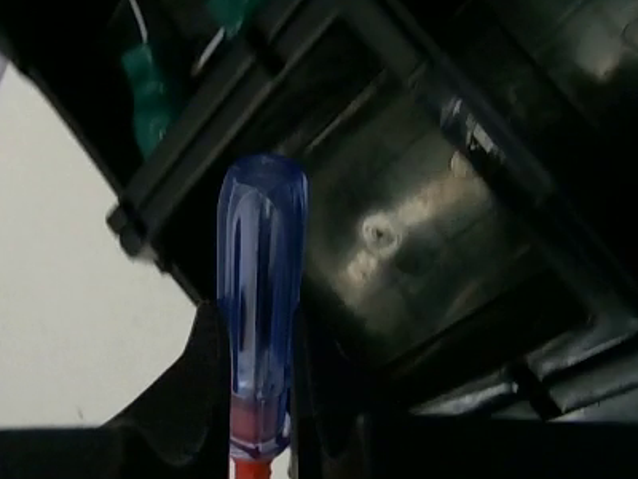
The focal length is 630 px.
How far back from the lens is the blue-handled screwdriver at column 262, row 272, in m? around 0.135m
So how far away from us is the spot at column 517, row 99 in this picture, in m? around 0.231m
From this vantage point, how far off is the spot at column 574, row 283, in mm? around 161mm
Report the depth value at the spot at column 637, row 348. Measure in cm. around 15.8cm
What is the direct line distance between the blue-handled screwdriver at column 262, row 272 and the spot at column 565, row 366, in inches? around 3.4in
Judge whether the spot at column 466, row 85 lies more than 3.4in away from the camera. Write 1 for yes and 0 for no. 1
